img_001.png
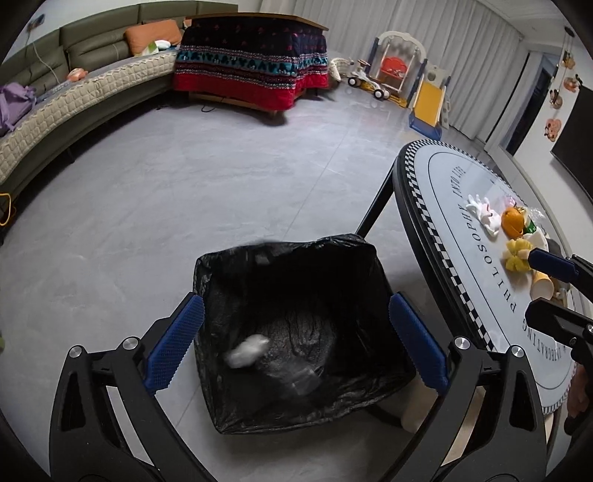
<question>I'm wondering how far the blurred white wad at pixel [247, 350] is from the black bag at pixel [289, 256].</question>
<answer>0.20 m</answer>
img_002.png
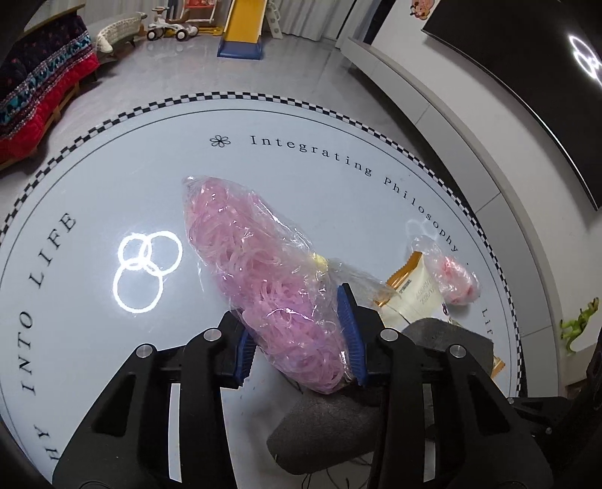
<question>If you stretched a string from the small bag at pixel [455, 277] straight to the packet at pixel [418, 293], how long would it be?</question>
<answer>0.08 m</answer>
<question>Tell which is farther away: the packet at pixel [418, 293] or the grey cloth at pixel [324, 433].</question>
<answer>the packet</answer>
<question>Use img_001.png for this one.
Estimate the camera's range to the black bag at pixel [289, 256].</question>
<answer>0.44 m</answer>
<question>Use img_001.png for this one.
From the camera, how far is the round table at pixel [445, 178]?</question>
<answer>0.39 m</answer>
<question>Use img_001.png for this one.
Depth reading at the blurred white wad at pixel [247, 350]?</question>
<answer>0.37 m</answer>
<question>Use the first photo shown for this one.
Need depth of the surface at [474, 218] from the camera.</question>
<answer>0.32 m</answer>
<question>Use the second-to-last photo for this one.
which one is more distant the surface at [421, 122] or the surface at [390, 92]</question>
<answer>the surface at [390, 92]</answer>
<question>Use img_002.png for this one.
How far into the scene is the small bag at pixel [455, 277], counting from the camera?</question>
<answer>0.21 m</answer>
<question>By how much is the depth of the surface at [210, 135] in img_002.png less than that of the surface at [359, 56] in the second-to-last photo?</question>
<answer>2.40 m</answer>
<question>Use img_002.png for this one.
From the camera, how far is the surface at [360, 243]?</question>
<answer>0.23 m</answer>
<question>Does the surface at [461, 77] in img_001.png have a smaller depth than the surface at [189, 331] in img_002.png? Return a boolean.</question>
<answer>false</answer>
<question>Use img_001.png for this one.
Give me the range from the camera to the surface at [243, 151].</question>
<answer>1.01 m</answer>
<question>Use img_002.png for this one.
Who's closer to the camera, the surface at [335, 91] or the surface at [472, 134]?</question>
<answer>the surface at [472, 134]</answer>
